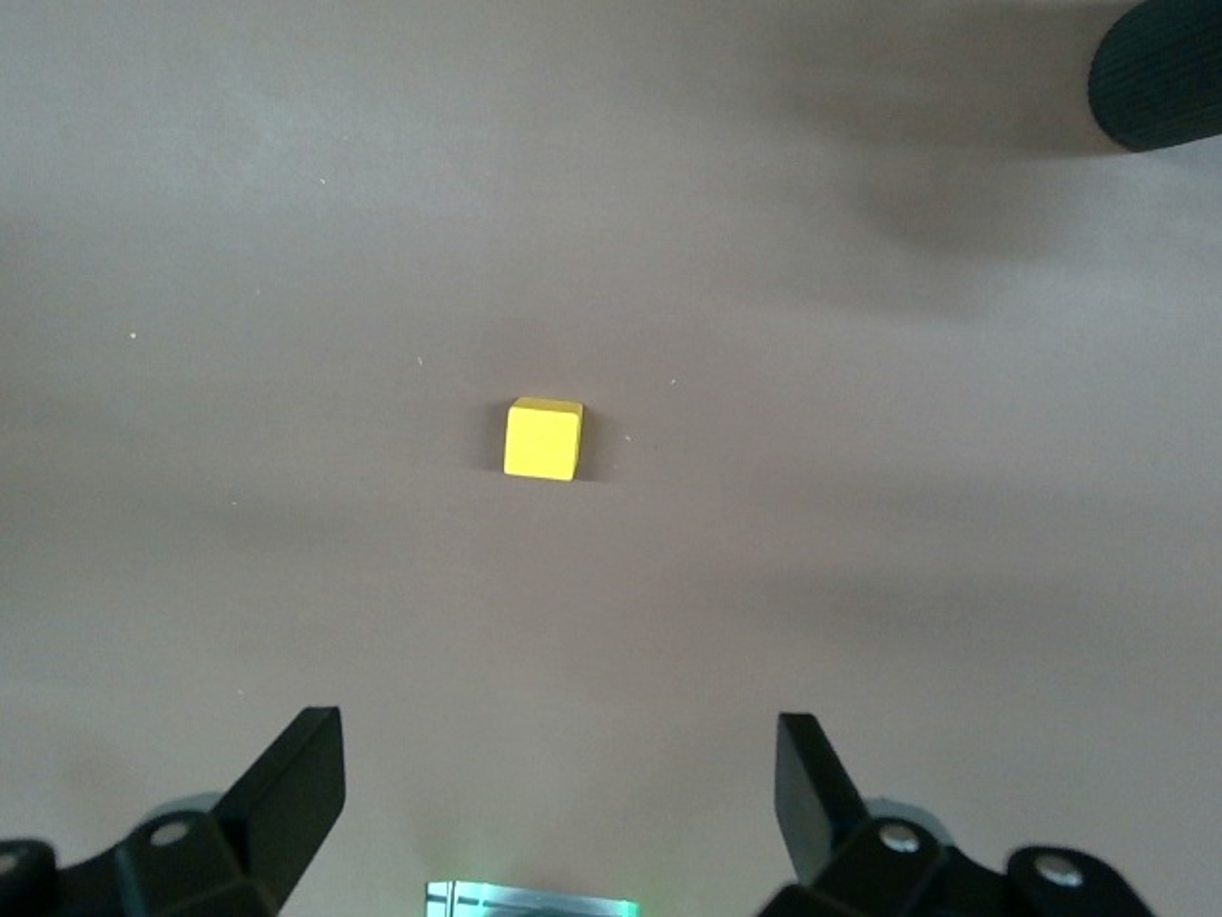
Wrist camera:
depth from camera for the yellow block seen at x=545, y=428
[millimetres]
Roughly 521 mm.
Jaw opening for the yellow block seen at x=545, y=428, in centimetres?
5.1 cm or so.
